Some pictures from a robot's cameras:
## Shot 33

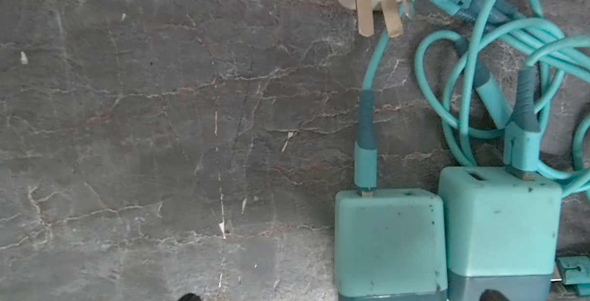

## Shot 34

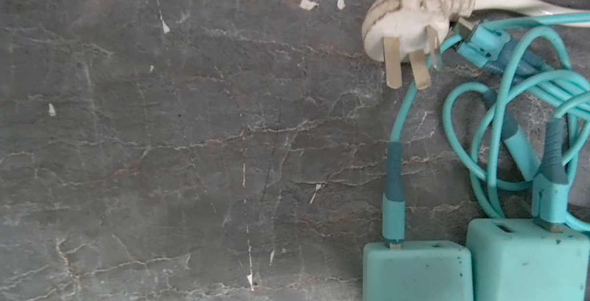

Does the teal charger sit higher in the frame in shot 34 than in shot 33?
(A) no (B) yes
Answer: (A) no
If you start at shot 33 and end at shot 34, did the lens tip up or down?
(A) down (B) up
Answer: (B) up
